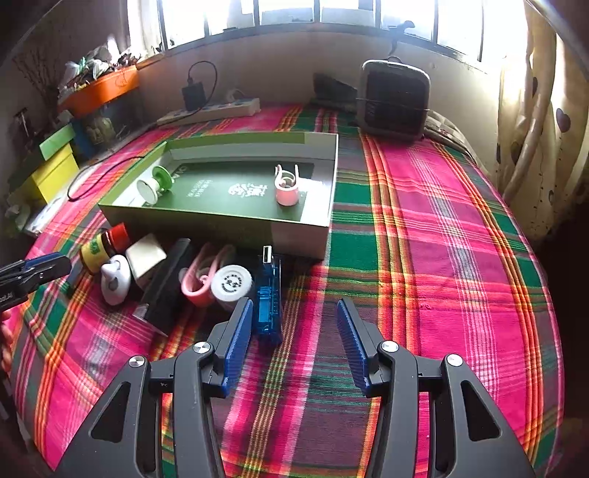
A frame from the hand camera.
Prompt: Not the pixel distance, the real one: how far is the pink clip at x=200, y=279 from the green tray at x=220, y=220?
1) 147mm 2) 43mm 3) 65mm 4) 98mm
Response: 2)

Prompt: How far off is the green tray at x=220, y=220 from whoever took this picture?
1) 26mm 2) 153mm 3) 84mm 4) 47mm
Response: 2)

Prompt: quick check: the spot at x=329, y=65 or the spot at x=242, y=422 closer to cam?
1) the spot at x=242, y=422 2) the spot at x=329, y=65
Response: 1)

Prompt: Is the pink clip at x=200, y=279 less than 90mm away from where the picture was taken?
1) No 2) Yes
Response: 1)

Prompt: Distance of the white cap at x=232, y=281 from the lens?
1) 266mm 2) 135mm
Response: 2)

Prompt: What is the depth value of the spot at x=419, y=279?
1) 79mm 2) 282mm 3) 42mm 4) 149mm
Response: 4)

Prompt: what is distance of the spot at x=135, y=313 to the camera
1) 231mm 2) 110mm 3) 1026mm 4) 487mm
Response: 2)

Prompt: Which of the spot at x=305, y=203 or the spot at x=162, y=213 is the shorter distance from the camera?
1) the spot at x=305, y=203 2) the spot at x=162, y=213
Response: 2)

